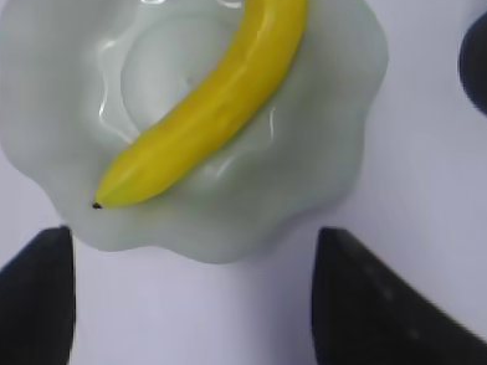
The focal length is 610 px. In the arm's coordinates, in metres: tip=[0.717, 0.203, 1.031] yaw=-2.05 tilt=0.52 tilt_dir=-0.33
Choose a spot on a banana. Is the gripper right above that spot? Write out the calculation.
Banana: at (250, 71)
Going straight down, the gripper lands at: (216, 225)
Error right in the image ≈ 0.019 m
Error up in the image ≈ 0.085 m
Image right, in the arm's axes = (cos(yaw), sin(yaw)) = (cos(-2.05), sin(-2.05)) = (-0.461, -0.887)
Image up, in the arm's axes = (-sin(yaw), cos(yaw)) = (0.887, -0.461)
Move = error right × image right + error up × image up = 0.019 × (-0.461, -0.887) + 0.085 × (0.887, -0.461) = (0.067, -0.056) m
New position = tip + move = (0.717, 0.203) + (0.067, -0.056) = (0.784, 0.147) m
Distance to move = √(0.067² + (-0.056)²) = 0.087 m
Lined up (within 0.02 m)? 0.087 ≥ 0.02, so no
